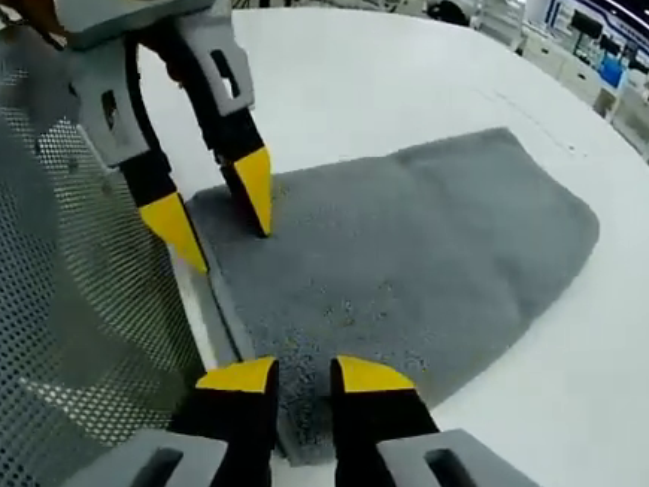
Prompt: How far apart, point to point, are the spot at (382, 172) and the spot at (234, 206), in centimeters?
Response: approx. 11.9 centimetres

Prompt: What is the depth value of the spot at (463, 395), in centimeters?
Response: approx. 16.0 centimetres

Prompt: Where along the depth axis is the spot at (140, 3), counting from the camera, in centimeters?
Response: approx. 8.0 centimetres

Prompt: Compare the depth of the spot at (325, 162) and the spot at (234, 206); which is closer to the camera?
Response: the spot at (234, 206)

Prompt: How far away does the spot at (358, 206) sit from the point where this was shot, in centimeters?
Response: approx. 21.7 centimetres

